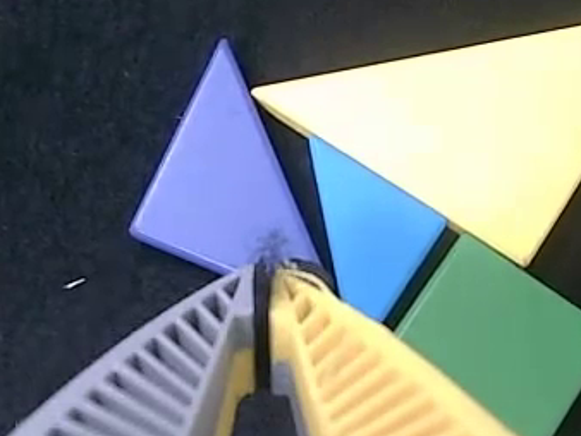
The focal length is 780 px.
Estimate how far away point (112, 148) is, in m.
0.180
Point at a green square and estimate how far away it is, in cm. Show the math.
Pixel: (485, 321)
Endpoints: (425, 286), (577, 392)
Size in the image = sqrt((577 - 425)^2 + (392 - 286)^2) = 185 px
Physical size: about 3.4 cm
Depth = focal length * physical size / size in the image = 780 * 3.4 / 185 = 14.3 cm
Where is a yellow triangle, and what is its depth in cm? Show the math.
Pixel: (489, 133)
Endpoints: (466, 48), (505, 254)
Size in the image = sqrt((505 - 466)^2 + (254 - 48)^2) = 210 px
Physical size: about 4.5 cm
Depth = focal length * physical size / size in the image = 780 * 4.5 / 210 = 16.7 cm
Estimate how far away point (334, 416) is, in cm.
9.6
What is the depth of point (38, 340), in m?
0.167
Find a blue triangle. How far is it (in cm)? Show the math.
Pixel: (217, 206)
Endpoints: (139, 204), (272, 149)
Size in the image = sqrt((272 - 139)^2 + (204 - 149)^2) = 144 px
Physical size: about 3.0 cm
Depth = focal length * physical size / size in the image = 780 * 3.0 / 144 = 16.2 cm
